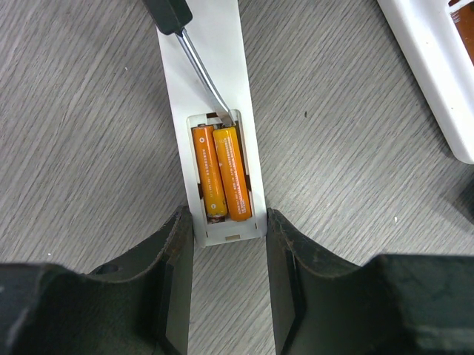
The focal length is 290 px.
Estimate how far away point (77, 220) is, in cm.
15.2
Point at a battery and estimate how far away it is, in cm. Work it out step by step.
Position in the image: (226, 140)
Edge pixels: (223, 128), (242, 220)
Size in pixels = sqrt((242 - 223)^2 + (220 - 128)^2) = 94 px
Actual size ≈ 4.3 cm
Depth = focal length * actual size / size in pixels = 290 * 4.3 / 94 = 13.3 cm
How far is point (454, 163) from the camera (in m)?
0.156
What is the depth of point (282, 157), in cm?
15.2
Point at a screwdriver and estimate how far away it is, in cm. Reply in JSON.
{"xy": [172, 15], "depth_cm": 9.0}
